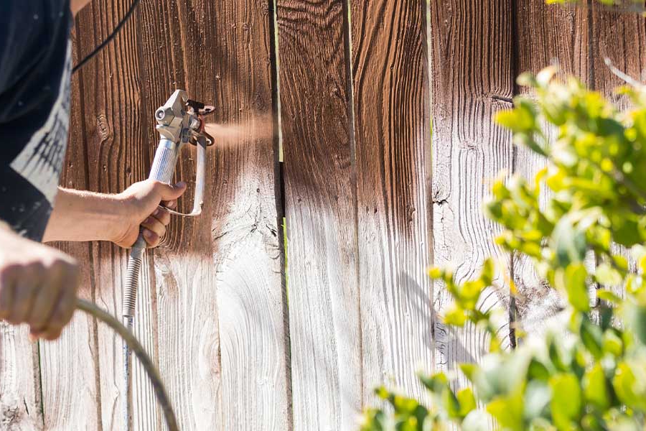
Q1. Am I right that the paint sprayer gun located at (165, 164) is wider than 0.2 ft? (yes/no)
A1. yes

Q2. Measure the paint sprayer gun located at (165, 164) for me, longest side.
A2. 1.1 ft

